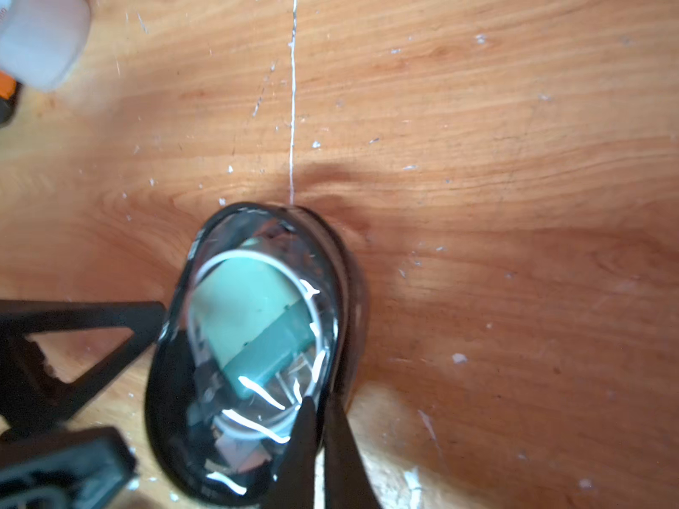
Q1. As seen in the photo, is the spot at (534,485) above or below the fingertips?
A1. below

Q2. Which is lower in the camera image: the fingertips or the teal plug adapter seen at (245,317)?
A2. the fingertips

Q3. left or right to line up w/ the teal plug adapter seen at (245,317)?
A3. left

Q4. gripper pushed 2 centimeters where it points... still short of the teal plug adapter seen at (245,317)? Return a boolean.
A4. true

